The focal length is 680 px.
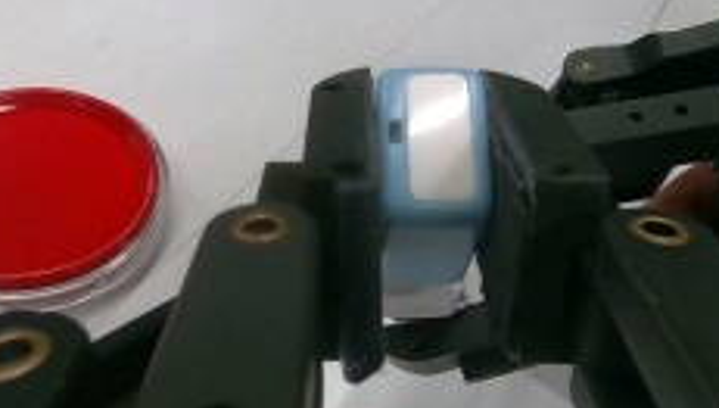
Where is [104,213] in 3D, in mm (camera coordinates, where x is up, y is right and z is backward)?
(-3, -77, -206)

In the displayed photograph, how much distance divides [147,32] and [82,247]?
0.367ft

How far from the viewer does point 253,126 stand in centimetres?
25.6

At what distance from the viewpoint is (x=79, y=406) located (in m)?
0.063

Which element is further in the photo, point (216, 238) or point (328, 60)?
point (328, 60)

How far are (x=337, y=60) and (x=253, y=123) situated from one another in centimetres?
5.4

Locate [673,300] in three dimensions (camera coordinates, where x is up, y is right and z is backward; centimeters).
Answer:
(-0.9, 3.1, -6.6)

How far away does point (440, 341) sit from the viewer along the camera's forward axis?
0.458 ft

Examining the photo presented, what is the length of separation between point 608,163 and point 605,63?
0.076ft

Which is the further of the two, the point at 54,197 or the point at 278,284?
the point at 54,197

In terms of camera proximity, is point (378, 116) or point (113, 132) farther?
point (113, 132)

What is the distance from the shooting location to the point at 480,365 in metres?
0.144

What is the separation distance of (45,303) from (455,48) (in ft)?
0.674

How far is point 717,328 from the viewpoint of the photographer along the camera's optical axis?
0.062m

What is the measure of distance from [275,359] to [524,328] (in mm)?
44

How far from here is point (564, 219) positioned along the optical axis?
0.275 feet

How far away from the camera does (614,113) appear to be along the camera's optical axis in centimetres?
15.1

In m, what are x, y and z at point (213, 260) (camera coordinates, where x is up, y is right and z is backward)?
(-0.006, -0.016, -0.073)

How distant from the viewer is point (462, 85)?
105 mm

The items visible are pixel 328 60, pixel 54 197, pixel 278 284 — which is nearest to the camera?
pixel 278 284

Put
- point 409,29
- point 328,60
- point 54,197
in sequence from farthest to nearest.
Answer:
point 409,29 > point 328,60 > point 54,197

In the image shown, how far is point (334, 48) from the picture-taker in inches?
11.57

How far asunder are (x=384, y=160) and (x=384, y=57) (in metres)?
0.204
